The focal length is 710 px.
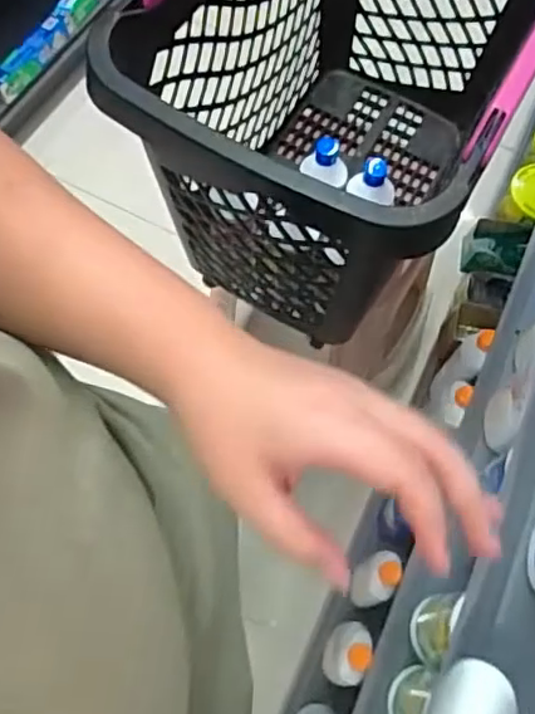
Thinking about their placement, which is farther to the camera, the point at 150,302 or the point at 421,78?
the point at 421,78

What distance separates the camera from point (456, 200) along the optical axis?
0.553m

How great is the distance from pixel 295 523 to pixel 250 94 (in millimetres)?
729

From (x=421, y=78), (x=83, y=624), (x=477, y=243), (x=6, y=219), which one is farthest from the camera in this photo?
(x=477, y=243)

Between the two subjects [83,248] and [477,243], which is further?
[477,243]

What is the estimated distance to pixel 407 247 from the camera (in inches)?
22.85

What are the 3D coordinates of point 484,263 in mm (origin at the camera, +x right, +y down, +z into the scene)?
(417, -186, 1328)

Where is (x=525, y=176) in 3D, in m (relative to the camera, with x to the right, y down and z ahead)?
(0.535, -0.377, 1.396)

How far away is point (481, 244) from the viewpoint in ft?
4.412

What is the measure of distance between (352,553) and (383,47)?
84.2cm

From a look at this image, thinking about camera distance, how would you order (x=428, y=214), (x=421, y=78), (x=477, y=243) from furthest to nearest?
1. (x=477, y=243)
2. (x=421, y=78)
3. (x=428, y=214)

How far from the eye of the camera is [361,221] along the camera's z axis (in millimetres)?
563

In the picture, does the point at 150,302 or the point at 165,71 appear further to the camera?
the point at 165,71

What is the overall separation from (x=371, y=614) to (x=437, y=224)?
744mm

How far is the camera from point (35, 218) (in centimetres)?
36.3

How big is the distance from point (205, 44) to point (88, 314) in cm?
54.4

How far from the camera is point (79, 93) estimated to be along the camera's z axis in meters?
1.615

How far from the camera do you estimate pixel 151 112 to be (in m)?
0.584

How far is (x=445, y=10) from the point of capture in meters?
0.951

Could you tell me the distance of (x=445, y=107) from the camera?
1.099 meters

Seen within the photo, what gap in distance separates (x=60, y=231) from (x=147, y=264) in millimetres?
47

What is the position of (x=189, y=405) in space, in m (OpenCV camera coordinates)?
(-0.036, 0.019, 0.343)

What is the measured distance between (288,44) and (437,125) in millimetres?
316
